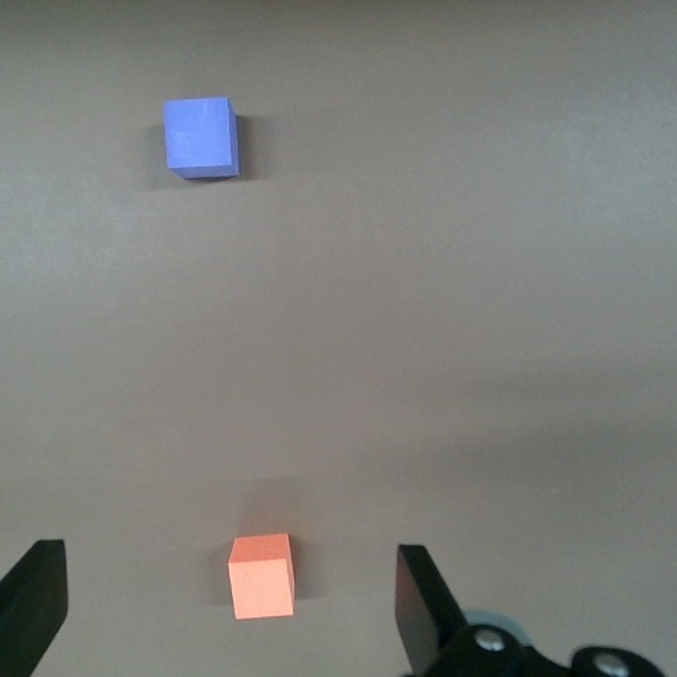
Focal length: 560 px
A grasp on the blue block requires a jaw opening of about six centimetres.
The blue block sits fifty-one centimetres from the camera.
